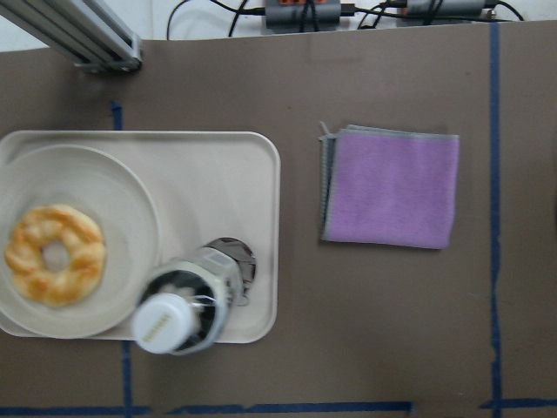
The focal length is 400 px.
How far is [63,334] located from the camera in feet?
1.356

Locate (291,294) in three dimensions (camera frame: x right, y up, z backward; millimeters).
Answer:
(12, -93, -430)

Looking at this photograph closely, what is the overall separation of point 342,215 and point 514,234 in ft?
0.604

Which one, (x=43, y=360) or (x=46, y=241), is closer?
(x=46, y=241)

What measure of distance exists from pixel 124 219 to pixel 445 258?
34.1 centimetres

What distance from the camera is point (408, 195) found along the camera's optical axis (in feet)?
1.356

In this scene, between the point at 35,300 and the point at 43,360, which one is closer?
the point at 35,300

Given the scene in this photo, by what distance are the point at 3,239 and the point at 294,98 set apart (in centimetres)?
34.4

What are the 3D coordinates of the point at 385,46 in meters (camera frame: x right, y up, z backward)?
(0.111, 0.170, -0.424)

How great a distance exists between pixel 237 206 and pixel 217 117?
3.84 inches

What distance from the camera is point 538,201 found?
0.421 meters

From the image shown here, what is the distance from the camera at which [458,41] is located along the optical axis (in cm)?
42.1

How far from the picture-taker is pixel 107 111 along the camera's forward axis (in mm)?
435

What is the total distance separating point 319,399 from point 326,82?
13.30 inches

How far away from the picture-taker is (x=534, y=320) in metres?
0.421

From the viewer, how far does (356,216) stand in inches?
16.18

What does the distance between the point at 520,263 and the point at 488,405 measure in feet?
0.505

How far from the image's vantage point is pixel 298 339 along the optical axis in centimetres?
43.1

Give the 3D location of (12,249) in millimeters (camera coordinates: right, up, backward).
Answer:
(-271, -42, -407)

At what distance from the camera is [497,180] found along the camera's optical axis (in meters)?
0.422
